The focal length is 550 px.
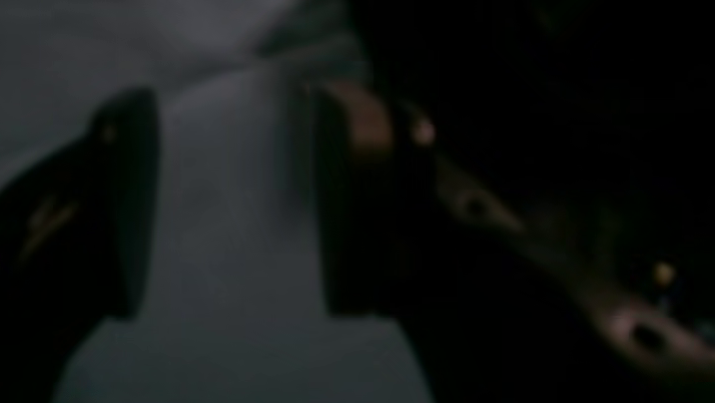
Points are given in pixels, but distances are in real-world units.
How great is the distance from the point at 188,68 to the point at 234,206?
0.166 ft

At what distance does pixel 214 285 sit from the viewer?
175 mm

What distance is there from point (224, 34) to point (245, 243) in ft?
0.248

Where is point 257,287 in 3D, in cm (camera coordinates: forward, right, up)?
(18.3, -3.4, -2.9)

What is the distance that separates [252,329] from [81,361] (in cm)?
5.5

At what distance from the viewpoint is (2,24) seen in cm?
14.7

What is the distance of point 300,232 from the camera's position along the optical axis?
196 millimetres

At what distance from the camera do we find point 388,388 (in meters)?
0.208

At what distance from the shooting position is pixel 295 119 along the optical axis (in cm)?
20.2

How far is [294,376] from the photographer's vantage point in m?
0.187

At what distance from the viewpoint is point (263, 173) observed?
0.627 feet

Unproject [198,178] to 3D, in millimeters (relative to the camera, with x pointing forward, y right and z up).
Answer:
(177, -53, 7)

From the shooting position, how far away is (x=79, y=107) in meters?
0.157

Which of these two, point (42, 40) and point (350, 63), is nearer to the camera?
point (42, 40)

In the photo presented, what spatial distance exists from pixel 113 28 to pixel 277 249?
93mm

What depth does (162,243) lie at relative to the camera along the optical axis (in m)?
0.166

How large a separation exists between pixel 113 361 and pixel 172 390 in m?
0.021

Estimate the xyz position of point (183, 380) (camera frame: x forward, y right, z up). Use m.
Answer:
(0.165, -0.054, -0.055)
